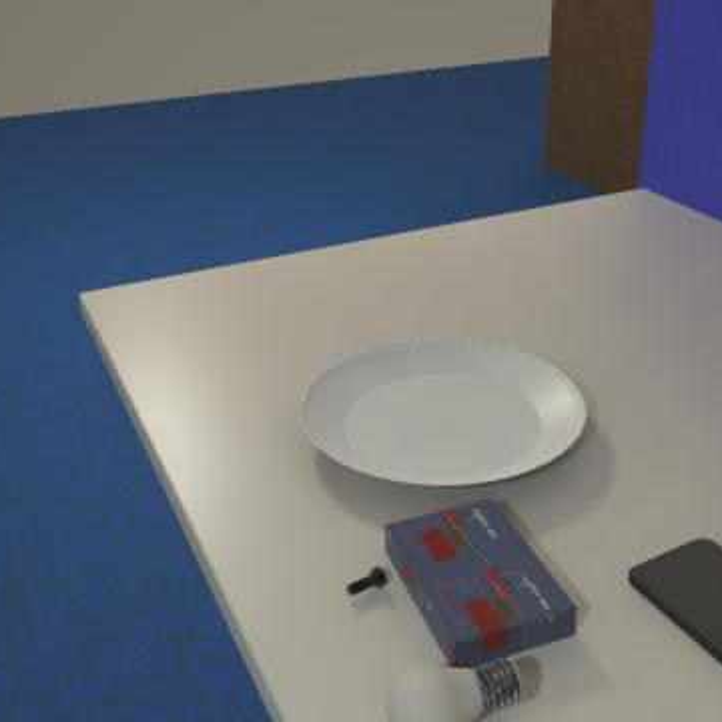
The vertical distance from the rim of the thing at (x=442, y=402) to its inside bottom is 1.9 cm.
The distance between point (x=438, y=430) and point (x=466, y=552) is 18.6 cm.
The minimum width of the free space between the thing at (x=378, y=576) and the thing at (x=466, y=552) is 1.1 cm.
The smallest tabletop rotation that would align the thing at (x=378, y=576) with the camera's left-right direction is 32 deg.
